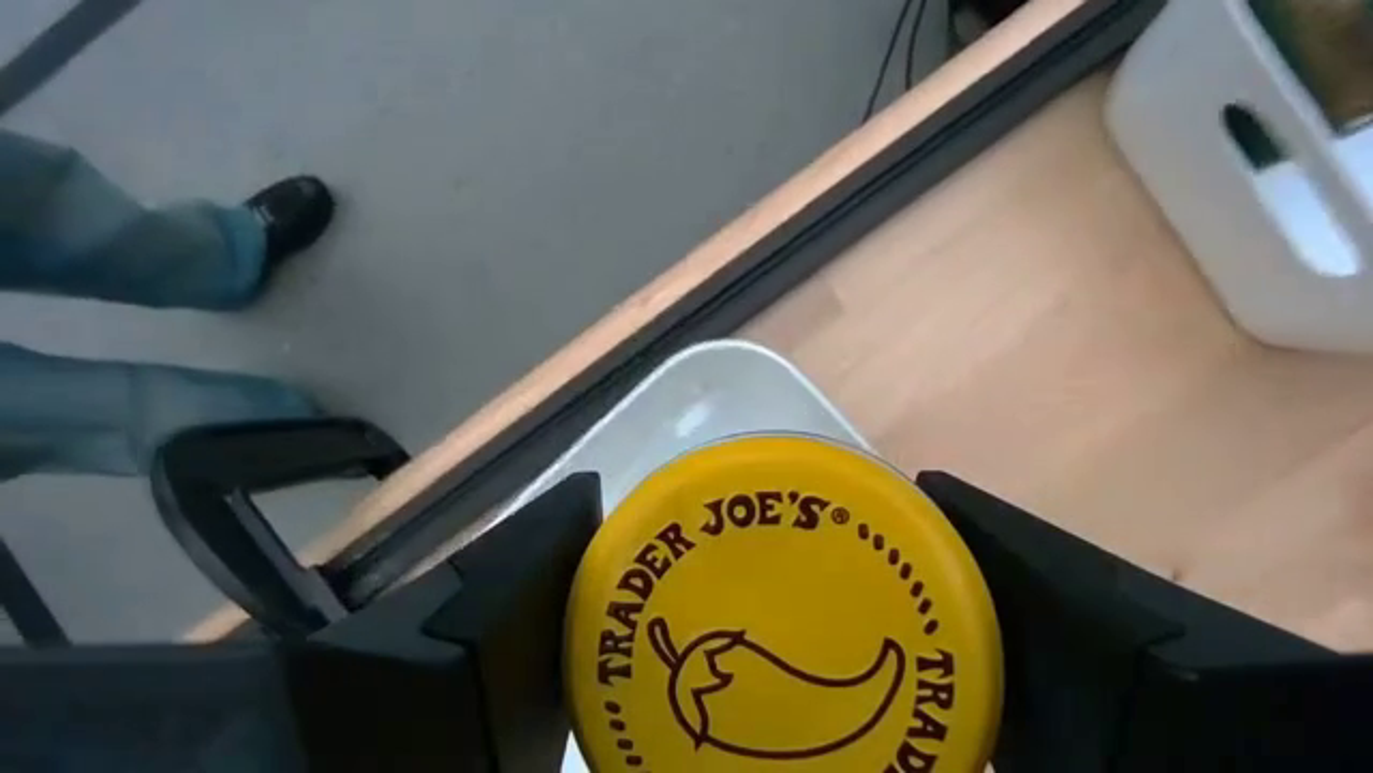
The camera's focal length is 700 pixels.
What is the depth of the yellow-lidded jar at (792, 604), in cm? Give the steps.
Real size: about 4.5 cm
Edge pixels: (569, 604), (990, 604)
Apparent size = 990 - 569 = 421 px
Distance = focal length * real size / apparent size = 700 * 4.5 / 421 = 7.5 cm
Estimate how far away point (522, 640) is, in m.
0.069
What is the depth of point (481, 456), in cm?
26.2
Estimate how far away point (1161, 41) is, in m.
0.205
